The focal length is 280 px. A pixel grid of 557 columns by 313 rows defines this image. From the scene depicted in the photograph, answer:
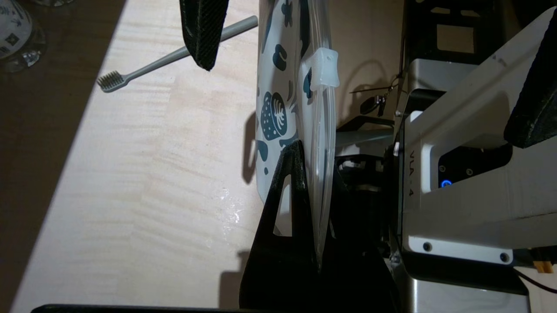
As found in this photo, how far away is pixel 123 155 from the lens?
268 millimetres

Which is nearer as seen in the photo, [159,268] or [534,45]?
[534,45]

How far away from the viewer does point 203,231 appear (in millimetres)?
253

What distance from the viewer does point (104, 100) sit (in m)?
0.28

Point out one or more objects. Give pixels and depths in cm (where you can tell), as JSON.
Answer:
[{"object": "pale wooden table", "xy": [143, 182], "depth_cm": 26.2}, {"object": "toothbrush", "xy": [176, 54], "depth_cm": 29.4}, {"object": "bag", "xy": [283, 87]}, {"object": "clear slider clip", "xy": [324, 71]}]

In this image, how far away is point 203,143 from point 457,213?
0.25 metres

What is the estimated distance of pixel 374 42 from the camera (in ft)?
3.82

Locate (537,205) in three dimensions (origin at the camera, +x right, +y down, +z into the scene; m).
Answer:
(0.163, 0.029, 0.177)

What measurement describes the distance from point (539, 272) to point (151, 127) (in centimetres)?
46.5

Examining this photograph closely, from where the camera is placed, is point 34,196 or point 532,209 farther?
point 34,196

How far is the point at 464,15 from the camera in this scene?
0.45m

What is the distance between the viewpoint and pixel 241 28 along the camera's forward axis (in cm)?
30.7

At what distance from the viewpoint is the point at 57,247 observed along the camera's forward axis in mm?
243

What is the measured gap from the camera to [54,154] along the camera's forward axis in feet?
0.87

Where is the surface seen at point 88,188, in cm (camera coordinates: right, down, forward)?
(-17.5, 2.6, 25.8)

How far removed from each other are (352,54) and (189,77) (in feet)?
3.37

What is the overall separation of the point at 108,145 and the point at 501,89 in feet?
1.13

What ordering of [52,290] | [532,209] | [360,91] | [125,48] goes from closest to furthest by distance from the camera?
[532,209] < [52,290] < [125,48] < [360,91]
